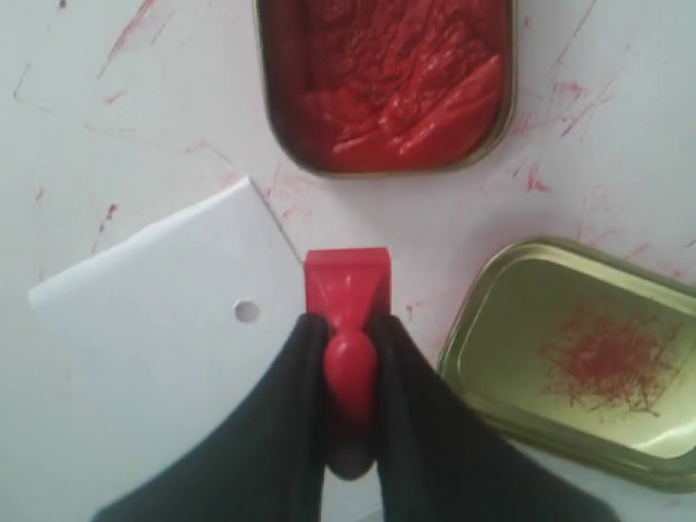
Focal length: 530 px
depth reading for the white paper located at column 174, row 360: 0.221 metres
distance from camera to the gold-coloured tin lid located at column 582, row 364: 0.220 metres
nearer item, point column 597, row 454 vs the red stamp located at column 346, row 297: the red stamp located at column 346, row 297
